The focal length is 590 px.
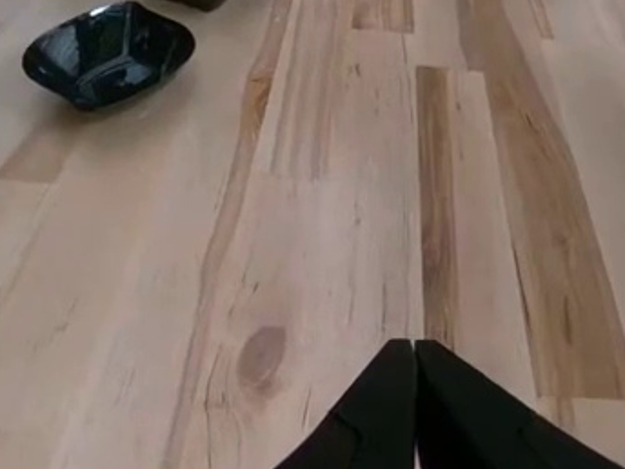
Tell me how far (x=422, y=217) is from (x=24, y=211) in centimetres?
19.1

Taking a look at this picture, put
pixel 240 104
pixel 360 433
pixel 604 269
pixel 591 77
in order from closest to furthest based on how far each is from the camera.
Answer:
1. pixel 360 433
2. pixel 604 269
3. pixel 240 104
4. pixel 591 77

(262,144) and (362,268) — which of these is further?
(262,144)

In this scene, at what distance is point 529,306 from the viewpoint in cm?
25.4

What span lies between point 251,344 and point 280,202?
0.082 metres

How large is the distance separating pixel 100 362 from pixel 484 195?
0.648 feet

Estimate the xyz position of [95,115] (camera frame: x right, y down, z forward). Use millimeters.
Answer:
(-120, -66, 342)

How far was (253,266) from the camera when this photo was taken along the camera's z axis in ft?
0.883

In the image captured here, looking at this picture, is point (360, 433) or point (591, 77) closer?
point (360, 433)

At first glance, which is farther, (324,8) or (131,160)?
(324,8)

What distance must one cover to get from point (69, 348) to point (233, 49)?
0.227 metres

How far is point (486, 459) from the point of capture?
0.199 ft

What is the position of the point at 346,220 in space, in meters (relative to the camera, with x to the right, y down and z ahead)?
(0.017, -0.006, 0.289)

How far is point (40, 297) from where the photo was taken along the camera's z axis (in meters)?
0.257

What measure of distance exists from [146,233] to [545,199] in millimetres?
201

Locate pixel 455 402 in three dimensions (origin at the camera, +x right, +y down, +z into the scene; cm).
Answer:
(1.9, 2.2, 7.5)

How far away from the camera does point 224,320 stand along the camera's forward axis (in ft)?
0.818

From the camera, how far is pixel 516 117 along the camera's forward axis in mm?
346

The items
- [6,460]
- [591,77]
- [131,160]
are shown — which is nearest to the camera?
[6,460]

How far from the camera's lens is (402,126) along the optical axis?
1.113 feet

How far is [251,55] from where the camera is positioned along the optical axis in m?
0.386

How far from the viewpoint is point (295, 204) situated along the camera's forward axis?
296 millimetres

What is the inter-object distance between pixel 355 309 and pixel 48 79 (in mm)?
212
